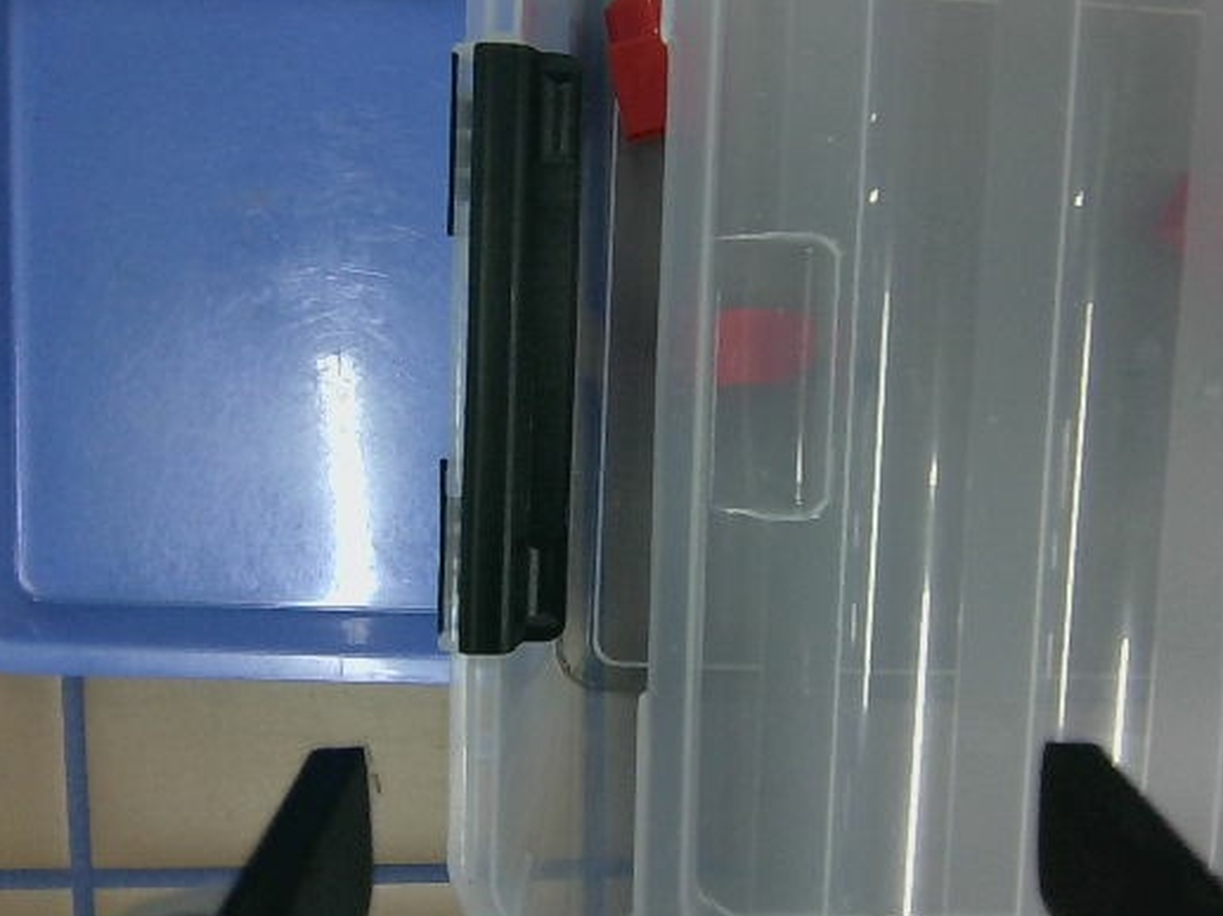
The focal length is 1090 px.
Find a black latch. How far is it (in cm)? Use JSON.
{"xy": [521, 166], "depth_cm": 31.6}
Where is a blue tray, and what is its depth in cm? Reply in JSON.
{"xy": [185, 249], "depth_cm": 48.3}
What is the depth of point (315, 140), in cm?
48.1
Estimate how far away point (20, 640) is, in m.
0.471
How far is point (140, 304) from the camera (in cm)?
48.4
